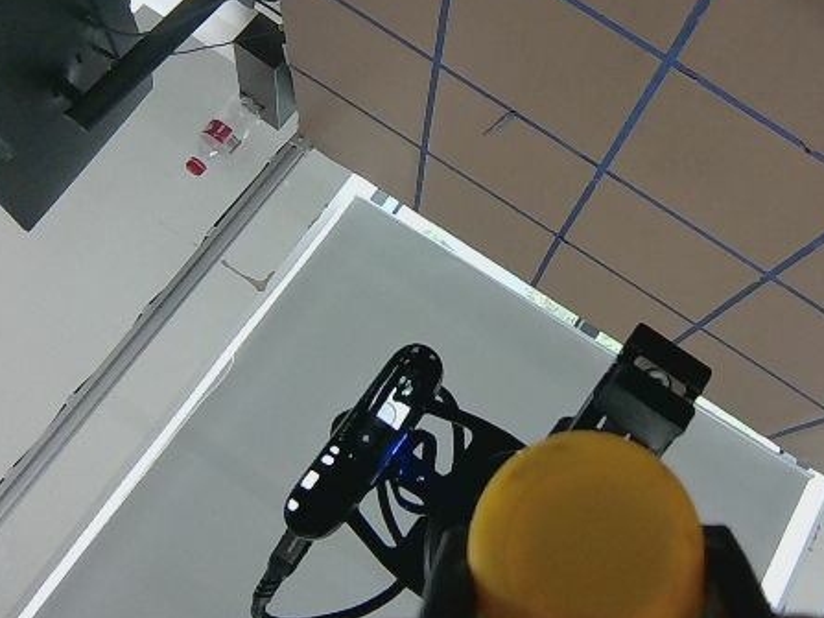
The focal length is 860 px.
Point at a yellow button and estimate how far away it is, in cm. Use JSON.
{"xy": [585, 532], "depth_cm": 14.1}
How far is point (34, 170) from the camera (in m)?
1.22
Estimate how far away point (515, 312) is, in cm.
240.7
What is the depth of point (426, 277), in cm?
240.7
